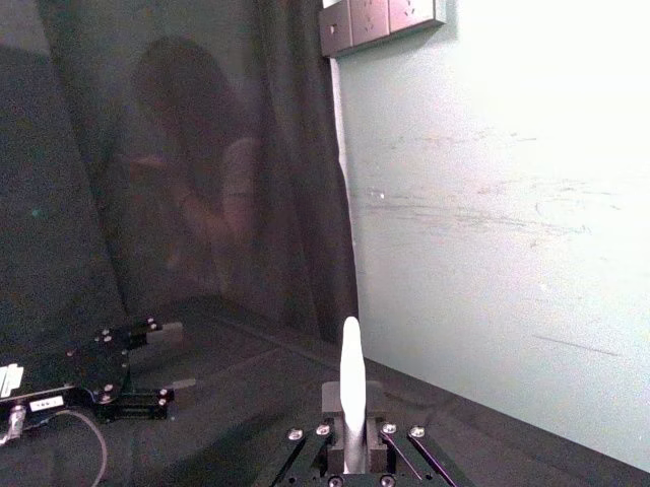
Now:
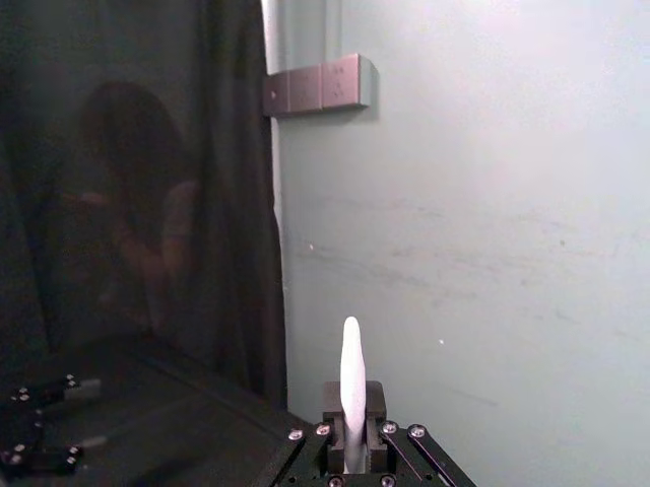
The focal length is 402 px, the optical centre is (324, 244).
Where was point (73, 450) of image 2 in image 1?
[164, 392]
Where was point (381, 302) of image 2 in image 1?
[466, 249]
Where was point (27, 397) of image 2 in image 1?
[111, 338]
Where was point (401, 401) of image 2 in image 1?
[494, 357]
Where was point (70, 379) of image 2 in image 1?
[151, 323]
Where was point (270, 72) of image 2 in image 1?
[327, 4]
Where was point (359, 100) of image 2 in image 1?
[434, 16]
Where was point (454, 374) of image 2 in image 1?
[560, 323]
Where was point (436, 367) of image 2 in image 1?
[537, 316]
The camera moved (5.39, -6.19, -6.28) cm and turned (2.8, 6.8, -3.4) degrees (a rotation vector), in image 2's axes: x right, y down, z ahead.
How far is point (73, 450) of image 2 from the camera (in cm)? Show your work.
In image 1: (164, 392)
Lens distortion: small
With the camera's turn undone = (164, 392) rotated by (-2.8, -6.8, 3.4) degrees = (92, 412)
Parallax in y = 412 - 450 = -38 px
Pixels from centre = 412 - 244 = 168 px
Depth = (focal length * move down - pixels from centre * move ahead) / parallax = (402 * (-6.19) - 168 * (-6.28)) / (-38) = (-2488.38 - (-1055.04)) / (-38) = -1433.34 / (-38) = 37.7 cm
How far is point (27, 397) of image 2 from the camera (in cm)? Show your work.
In image 1: (111, 338)
Lens distortion: small
With the camera's turn undone = (111, 338) rotated by (-2.8, -6.8, 3.4) degrees = (36, 352)
Parallax in y = 352 - 397 = -45 px
Pixels from centre = 352 - 244 = 108 px
Depth = (focal length * move down - pixels from centre * move ahead) / parallax = (402 * (-6.19) - 108 * (-6.28)) / (-45) = (-2488.38 - (-678.24)) / (-45) = -1810.14 / (-45) = 40.2 cm
